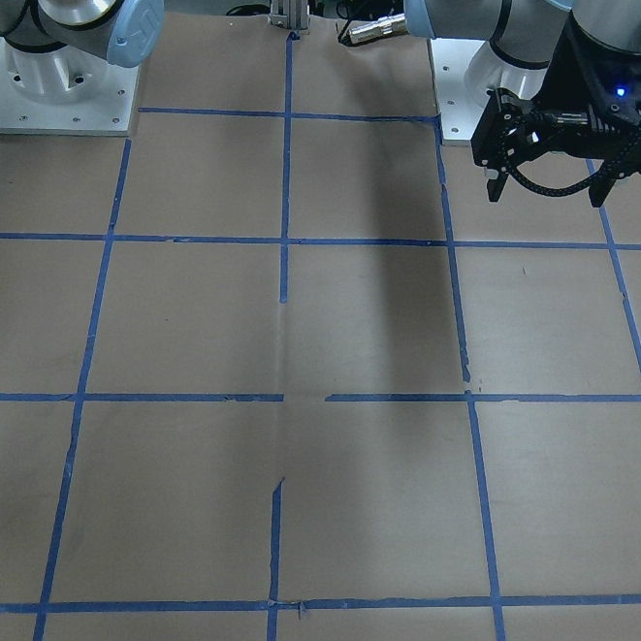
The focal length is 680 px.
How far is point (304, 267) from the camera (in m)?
0.949
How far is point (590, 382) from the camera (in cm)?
87.9
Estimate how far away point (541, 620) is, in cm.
73.8
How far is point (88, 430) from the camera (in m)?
0.819
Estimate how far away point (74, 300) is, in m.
0.906
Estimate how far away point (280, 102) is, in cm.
109.9
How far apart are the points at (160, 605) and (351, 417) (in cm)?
29.9
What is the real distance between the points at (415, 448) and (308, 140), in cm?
51.7
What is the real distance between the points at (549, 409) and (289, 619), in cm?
40.5
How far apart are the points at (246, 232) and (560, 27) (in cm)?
53.6
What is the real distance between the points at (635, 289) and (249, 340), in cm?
54.4
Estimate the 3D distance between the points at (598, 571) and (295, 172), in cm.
67.2
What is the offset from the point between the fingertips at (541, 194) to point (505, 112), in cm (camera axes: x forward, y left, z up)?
-9.2, 5.5, 4.8
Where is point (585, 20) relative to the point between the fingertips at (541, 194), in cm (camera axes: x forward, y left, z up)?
-15.5, 1.8, 9.1
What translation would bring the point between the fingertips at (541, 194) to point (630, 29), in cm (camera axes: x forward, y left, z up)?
-17.5, -0.3, 7.7
